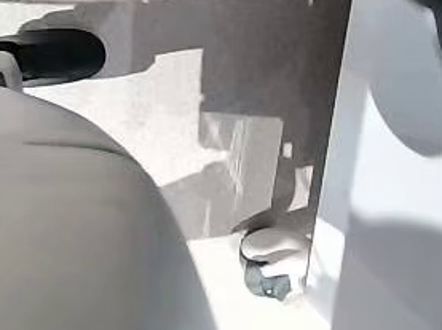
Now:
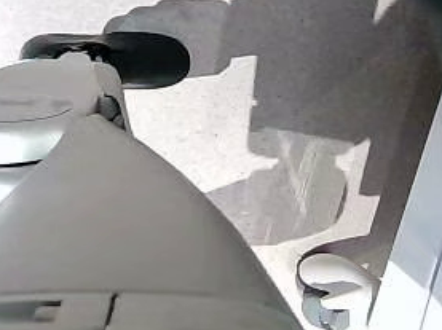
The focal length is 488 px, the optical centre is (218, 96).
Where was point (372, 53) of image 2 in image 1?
[284, 30]
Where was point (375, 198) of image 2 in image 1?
[308, 168]
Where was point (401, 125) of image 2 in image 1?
[320, 95]
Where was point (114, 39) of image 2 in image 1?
[24, 36]
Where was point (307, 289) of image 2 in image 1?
[248, 262]
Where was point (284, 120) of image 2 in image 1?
[210, 102]
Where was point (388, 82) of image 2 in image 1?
[302, 56]
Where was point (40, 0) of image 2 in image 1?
out of view
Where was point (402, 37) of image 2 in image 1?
[309, 12]
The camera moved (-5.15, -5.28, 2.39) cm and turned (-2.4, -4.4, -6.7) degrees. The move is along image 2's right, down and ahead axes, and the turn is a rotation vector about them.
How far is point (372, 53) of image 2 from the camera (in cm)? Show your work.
Same point in image 1: (284, 30)
Lens distortion: small
Without the rotation = (284, 30) rotated by (2.4, 4.4, 6.7) degrees = (332, 19)
Disparity in x = 332 - 372 = -40 px
Pixels from centre = 332 - 218 = 114 px
Depth = (focal length · move right - pixels from centre · move ahead) / disparity = (488 · (-5.15) - 114 · 2.39) / (-40) = (-2513.2 - 272.46) / (-40) = -2785.66 / (-40) = 69.6 cm
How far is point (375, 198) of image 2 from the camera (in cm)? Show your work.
Same point in image 1: (308, 168)
Lens distortion: small
Without the rotation = (308, 168) rotated by (2.4, 4.4, 6.7) degrees = (339, 161)
Disparity in y = 161 - 198 = -37 px
Pixels from centre = 161 - 96 = 65 px
Depth = (focal length · move down - pixels from centre · move ahead) / disparity = (488 · (-5.28) - 65 · 2.39) / (-37) = (-2576.64 - 155.35) / (-37) = -2731.99 / (-37) = 73.8 cm
